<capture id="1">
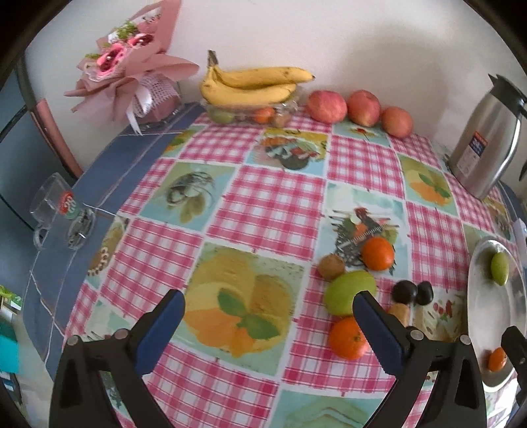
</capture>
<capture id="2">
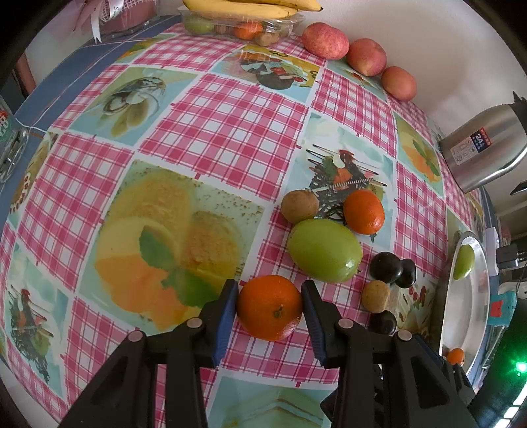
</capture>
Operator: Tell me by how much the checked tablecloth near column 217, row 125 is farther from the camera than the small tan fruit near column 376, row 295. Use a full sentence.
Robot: Taking the small tan fruit near column 376, row 295 as the reference, the checked tablecloth near column 217, row 125 is farther away by 0.023 m.
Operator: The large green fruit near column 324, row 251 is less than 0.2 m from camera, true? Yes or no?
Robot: yes
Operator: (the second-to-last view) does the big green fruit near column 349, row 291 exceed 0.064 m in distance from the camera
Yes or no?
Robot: yes
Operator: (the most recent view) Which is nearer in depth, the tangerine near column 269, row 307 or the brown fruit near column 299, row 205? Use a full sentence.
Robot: Looking at the tangerine near column 269, row 307 and the brown fruit near column 299, row 205, the camera sits closer to the tangerine.
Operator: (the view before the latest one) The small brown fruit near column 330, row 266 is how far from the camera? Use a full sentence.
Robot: Seen from the camera, the small brown fruit near column 330, row 266 lies at a depth of 0.180 m.
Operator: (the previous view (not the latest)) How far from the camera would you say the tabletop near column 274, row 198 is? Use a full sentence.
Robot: By my estimate, the tabletop near column 274, row 198 is 0.252 m from the camera.
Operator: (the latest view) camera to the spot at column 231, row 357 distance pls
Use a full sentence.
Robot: The spot at column 231, row 357 lies at roughly 0.116 m from the camera.
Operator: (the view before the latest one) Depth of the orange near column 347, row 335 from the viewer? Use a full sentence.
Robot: By my estimate, the orange near column 347, row 335 is 0.138 m from the camera.
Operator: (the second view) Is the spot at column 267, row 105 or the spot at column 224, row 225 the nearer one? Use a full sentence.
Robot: Comparing the spot at column 267, row 105 and the spot at column 224, row 225, the smaller distance from the camera belongs to the spot at column 224, row 225.
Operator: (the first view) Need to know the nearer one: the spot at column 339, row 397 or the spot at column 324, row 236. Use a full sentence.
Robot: The spot at column 339, row 397 and the spot at column 324, row 236 differ in depth, and the closer of them is the spot at column 339, row 397.
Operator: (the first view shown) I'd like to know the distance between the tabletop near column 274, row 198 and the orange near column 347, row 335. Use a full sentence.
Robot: Measured point to point, the tabletop near column 274, row 198 and the orange near column 347, row 335 are 0.178 m apart.
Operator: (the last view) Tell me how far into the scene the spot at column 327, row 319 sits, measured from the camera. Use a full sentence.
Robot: Along the camera's viewing axis, the spot at column 327, row 319 is 0.081 m out.
